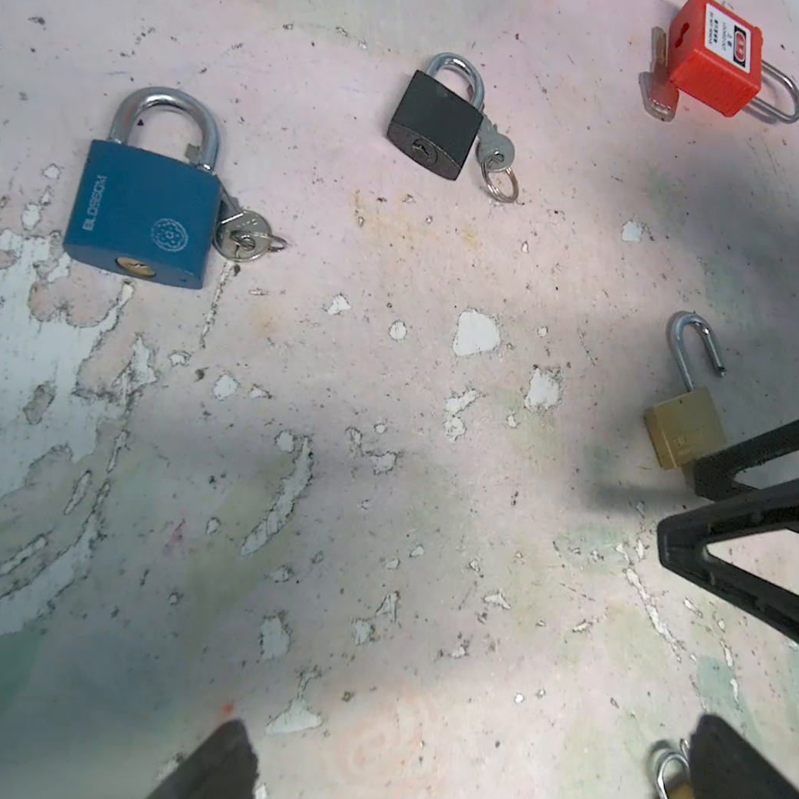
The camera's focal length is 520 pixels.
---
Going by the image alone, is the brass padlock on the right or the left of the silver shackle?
Right

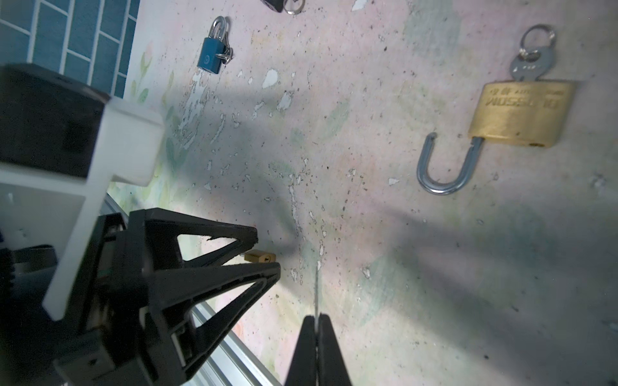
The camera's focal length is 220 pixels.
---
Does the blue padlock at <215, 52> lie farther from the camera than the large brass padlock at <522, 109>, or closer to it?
Farther

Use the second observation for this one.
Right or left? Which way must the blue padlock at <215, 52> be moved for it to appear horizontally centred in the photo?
Right

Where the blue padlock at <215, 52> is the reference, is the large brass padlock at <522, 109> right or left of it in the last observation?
Right

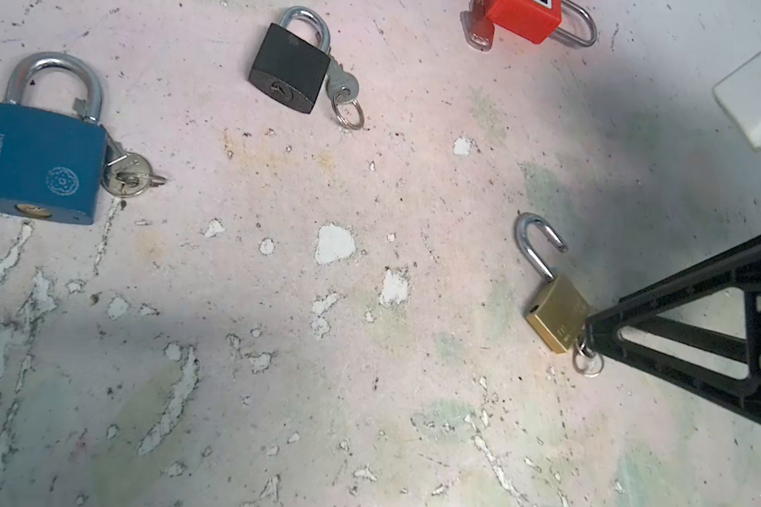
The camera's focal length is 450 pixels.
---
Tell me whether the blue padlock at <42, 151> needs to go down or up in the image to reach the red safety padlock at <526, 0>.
Up

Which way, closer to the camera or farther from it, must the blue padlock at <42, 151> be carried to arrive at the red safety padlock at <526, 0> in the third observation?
Farther

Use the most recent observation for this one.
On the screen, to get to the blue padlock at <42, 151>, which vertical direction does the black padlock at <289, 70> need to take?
Down

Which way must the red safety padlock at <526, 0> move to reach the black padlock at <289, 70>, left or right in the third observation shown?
Left

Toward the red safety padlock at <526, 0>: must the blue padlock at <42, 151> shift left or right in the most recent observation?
Right

